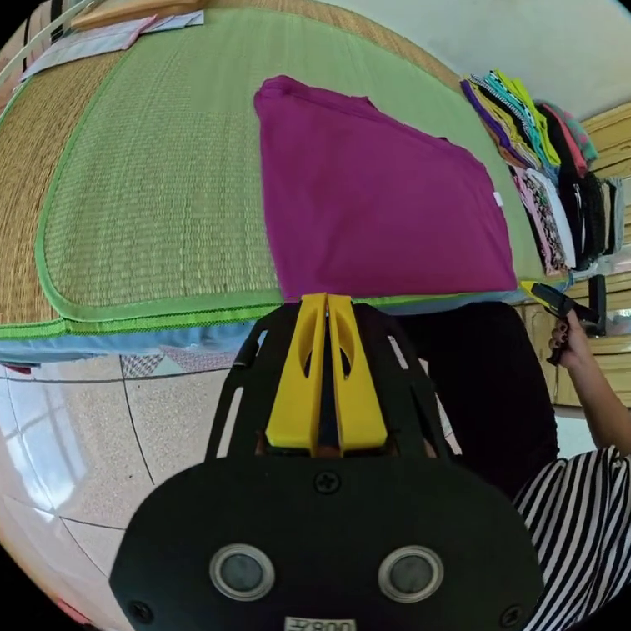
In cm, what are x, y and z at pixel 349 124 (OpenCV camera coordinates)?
(5.3, -31.1, 30.4)

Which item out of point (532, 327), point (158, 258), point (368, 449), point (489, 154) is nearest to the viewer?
point (368, 449)

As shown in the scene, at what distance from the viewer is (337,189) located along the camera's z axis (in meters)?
0.288

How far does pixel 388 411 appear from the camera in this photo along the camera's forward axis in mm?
69

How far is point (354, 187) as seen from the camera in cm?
30.0

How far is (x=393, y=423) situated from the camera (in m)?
0.065

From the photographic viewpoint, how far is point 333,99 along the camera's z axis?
0.282m

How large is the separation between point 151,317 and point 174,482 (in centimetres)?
21.2

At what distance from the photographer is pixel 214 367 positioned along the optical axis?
78.2cm

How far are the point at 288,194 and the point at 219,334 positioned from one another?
0.619ft

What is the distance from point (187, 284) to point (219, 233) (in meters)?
0.067

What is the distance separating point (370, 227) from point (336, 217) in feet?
0.170

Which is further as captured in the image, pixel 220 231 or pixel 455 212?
pixel 455 212

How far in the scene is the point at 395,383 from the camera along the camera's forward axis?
0.077m

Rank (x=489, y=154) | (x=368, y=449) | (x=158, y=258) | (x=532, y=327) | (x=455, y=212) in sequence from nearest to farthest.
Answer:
(x=368, y=449) → (x=158, y=258) → (x=455, y=212) → (x=489, y=154) → (x=532, y=327)

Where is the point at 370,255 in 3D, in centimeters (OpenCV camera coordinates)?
(7.1, -7.8, 29.3)

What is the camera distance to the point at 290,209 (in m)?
0.260

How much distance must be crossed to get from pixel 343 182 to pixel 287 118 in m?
0.128

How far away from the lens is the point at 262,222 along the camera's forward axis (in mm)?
261

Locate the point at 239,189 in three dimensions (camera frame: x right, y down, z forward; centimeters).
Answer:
(-9.4, -15.2, 25.4)

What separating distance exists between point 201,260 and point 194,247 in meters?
0.017

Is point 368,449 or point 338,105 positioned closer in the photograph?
point 368,449

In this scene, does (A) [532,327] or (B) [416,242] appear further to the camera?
(A) [532,327]
